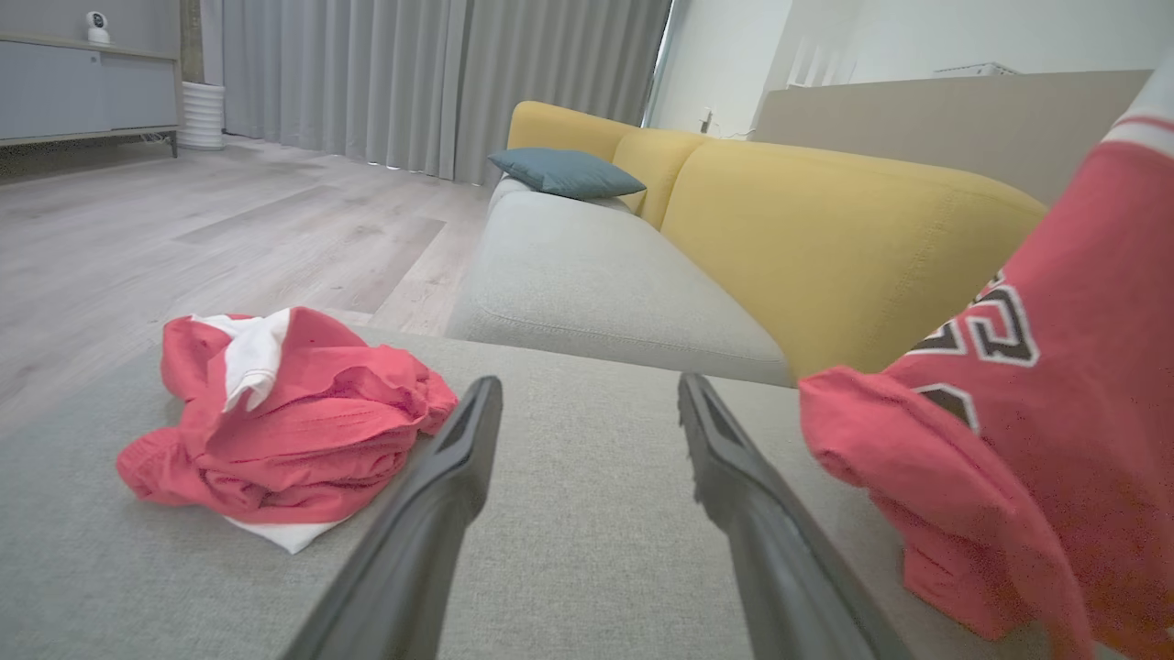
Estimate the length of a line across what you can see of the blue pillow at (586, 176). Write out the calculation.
Physical size ≈ 64.6 cm
Endpoints: (488, 158), (644, 187)
Size in the image = √((644 - 488)² + (187 - 158)²) = 159 px
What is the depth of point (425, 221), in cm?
223.9
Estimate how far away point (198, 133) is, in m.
2.47
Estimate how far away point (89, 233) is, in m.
1.28
